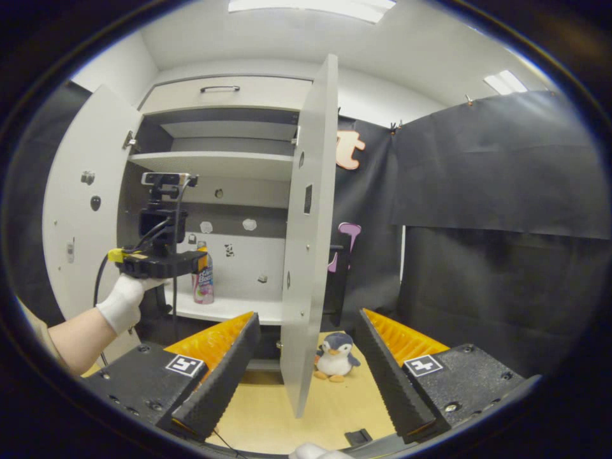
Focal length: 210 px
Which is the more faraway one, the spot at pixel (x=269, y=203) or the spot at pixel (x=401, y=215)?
The spot at pixel (x=401, y=215)
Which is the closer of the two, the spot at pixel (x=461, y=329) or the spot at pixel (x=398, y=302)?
The spot at pixel (x=461, y=329)
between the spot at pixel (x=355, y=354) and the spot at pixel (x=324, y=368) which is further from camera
The spot at pixel (x=355, y=354)
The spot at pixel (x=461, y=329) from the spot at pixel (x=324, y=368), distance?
Approximately 636 mm
